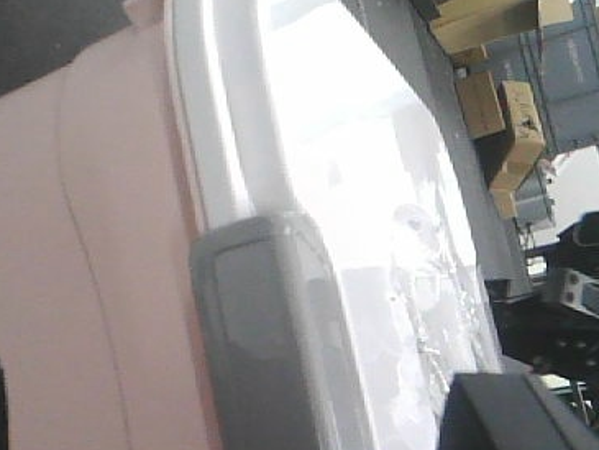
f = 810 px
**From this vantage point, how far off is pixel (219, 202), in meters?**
0.164 meters

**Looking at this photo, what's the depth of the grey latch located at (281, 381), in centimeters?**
15.1 centimeters

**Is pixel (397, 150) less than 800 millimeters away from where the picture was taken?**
yes

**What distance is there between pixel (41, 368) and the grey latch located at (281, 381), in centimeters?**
6.3 centimeters

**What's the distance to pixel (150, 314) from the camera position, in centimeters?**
17.0 centimeters

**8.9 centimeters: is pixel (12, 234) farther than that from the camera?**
yes

